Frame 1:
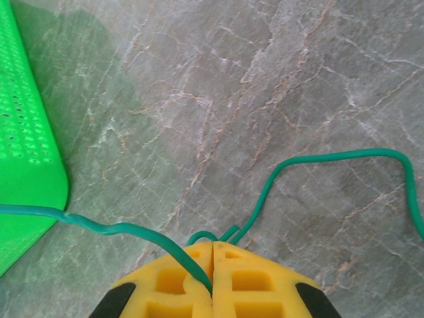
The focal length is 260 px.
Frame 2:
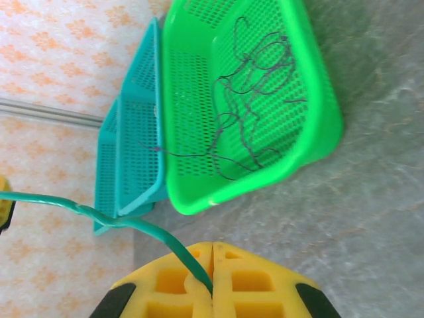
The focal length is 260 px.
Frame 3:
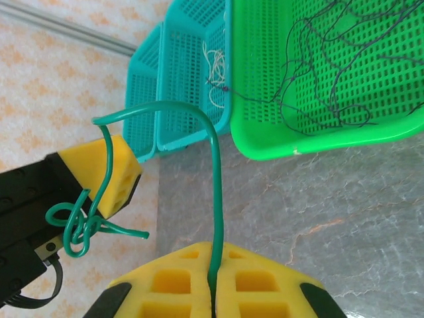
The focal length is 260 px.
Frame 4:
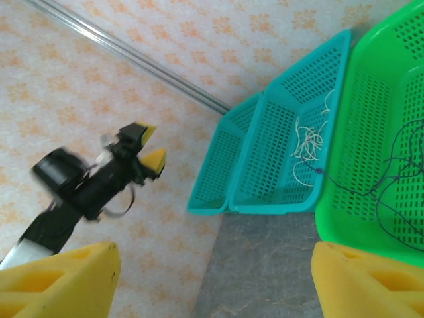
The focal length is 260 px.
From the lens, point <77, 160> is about 44.8 cm away.
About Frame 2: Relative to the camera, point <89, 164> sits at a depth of 83.3 cm.
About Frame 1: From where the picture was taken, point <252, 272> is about 7.1 cm away.
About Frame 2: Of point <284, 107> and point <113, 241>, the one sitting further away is point <113, 241>.
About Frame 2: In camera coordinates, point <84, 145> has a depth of 84.6 cm.
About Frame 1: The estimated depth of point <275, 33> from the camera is 13.9 cm.
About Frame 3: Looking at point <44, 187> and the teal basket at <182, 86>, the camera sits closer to point <44, 187>.
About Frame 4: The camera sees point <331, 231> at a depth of 32.5 cm.
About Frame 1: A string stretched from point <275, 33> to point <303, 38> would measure 1.6 cm.
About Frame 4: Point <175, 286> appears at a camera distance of 74.8 cm.
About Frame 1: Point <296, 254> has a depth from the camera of 12.4 cm.
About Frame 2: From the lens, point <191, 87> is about 45.5 cm away.
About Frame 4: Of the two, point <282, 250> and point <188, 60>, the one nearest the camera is point <282, 250>.
